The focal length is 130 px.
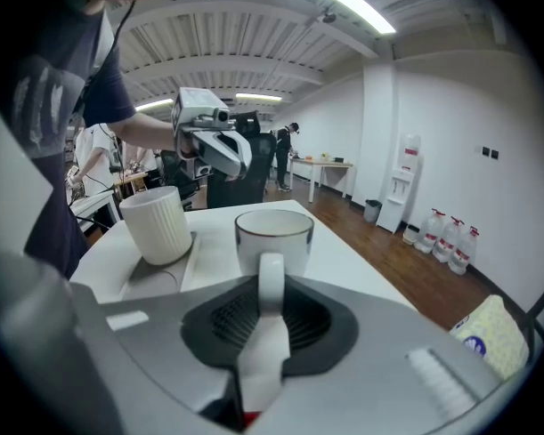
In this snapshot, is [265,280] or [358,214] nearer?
[265,280]

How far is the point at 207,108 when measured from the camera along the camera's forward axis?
16.0cm

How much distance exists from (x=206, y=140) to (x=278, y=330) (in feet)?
0.846

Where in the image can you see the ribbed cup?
(157, 223)

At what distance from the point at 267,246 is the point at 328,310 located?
6.4 centimetres

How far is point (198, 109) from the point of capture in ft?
0.501

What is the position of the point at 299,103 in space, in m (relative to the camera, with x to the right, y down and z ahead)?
(0.701, -2.915, 2.798)

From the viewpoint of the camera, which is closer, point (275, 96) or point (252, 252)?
point (252, 252)

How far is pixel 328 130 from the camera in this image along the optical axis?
7.542ft

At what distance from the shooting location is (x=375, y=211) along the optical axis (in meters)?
1.505

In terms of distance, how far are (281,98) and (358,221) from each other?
3748mm

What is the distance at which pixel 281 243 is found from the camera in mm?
110

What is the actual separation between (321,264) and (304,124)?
3565mm

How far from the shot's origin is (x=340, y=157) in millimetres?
2215

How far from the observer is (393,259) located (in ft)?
3.309

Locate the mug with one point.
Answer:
(274, 235)

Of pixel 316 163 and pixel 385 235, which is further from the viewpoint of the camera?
pixel 316 163

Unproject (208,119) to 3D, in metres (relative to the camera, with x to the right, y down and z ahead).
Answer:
(-0.096, -0.147, 0.166)

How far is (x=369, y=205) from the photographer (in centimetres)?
154.7
